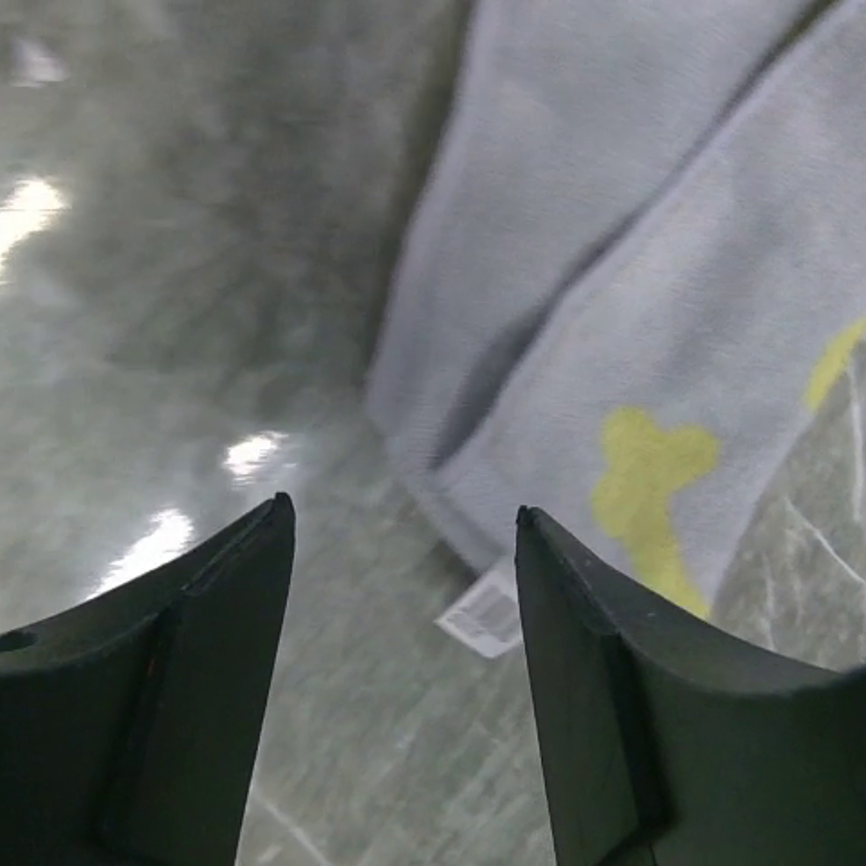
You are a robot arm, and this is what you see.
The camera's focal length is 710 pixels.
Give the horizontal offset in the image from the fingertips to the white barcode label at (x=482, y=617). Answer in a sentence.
I need to move sideways to line up with the white barcode label at (x=482, y=617), and the move is 23 millimetres right.
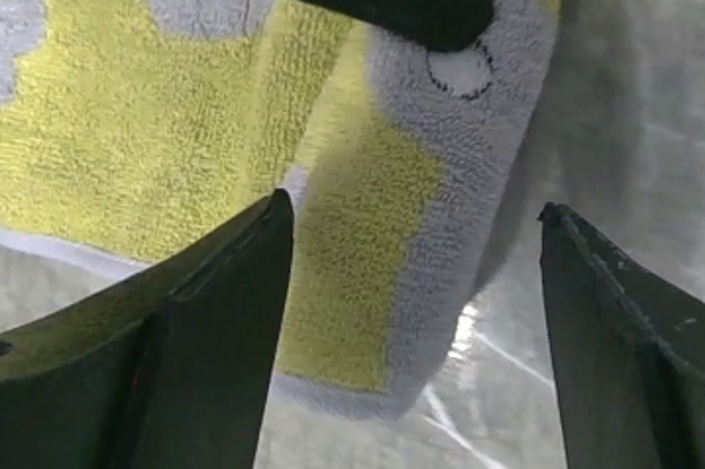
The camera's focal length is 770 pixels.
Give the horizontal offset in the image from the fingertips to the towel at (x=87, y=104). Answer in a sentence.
I need to move sideways to line up with the towel at (x=87, y=104), and the move is 100 millimetres left.
